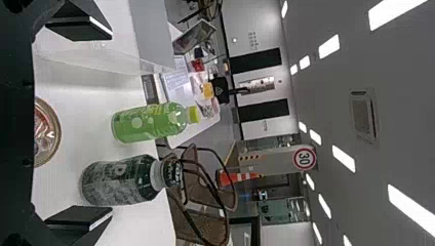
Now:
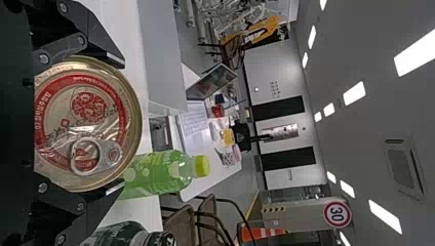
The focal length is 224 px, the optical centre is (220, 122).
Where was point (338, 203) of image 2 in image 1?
[306, 149]
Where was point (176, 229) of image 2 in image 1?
hidden
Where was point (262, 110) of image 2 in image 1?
[239, 62]
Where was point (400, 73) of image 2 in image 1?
[372, 27]
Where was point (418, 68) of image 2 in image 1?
[388, 22]
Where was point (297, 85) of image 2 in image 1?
[274, 36]
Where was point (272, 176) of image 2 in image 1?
[248, 127]
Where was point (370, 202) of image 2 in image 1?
[333, 147]
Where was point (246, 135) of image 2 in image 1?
[225, 89]
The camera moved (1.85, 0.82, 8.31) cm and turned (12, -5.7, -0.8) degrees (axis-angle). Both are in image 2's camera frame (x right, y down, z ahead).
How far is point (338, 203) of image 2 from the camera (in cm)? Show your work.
Same point in image 1: (306, 149)
Lens distortion: small
Corrected for the turn = (306, 149) rotated by (-12, 5.7, 0.8) degrees = (337, 203)
Disparity in x = 337 - 338 = -1 px, too small to triangulate
Estimated depth ~ 386.9 cm
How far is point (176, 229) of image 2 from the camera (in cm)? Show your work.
Same point in image 1: hidden, so can't triangulate
Estimated depth ~ 118.1 cm
